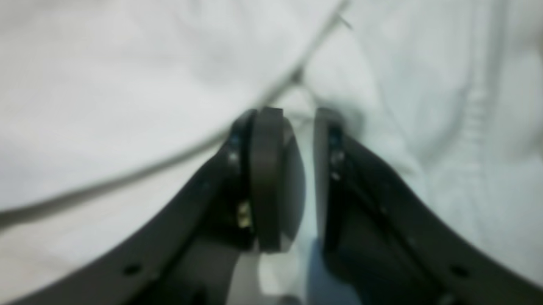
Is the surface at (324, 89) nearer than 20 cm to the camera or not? Yes
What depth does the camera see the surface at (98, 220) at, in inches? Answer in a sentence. In this image, the depth of the surface at (98, 220) is roughly 5.1 in.
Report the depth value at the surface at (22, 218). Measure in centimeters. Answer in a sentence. Looking through the camera, the surface at (22, 218) is about 13.4 cm away.
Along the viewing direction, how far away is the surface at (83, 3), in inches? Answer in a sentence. The camera is separated from the surface at (83, 3) by 5.6 in.
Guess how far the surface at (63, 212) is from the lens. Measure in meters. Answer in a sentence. The distance from the camera to the surface at (63, 212) is 0.132 m.
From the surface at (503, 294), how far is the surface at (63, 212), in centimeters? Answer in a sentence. The segment joining the surface at (503, 294) and the surface at (63, 212) has a length of 14.0 cm.
